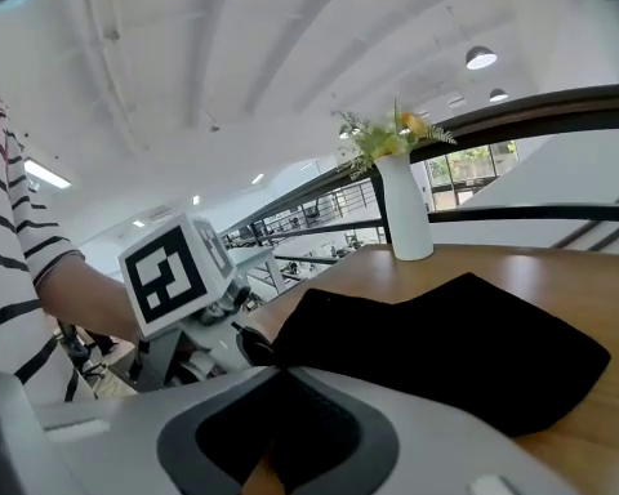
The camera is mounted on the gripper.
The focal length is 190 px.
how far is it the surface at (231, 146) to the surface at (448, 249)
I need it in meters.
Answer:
4.742 meters.
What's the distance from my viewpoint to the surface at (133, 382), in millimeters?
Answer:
102 millimeters.
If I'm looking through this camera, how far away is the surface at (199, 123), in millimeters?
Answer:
3370 millimeters.
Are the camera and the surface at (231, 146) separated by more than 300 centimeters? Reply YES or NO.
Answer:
YES.
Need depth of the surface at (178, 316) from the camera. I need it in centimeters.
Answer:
9.9 centimeters.
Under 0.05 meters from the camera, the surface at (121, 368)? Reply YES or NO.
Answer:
NO.
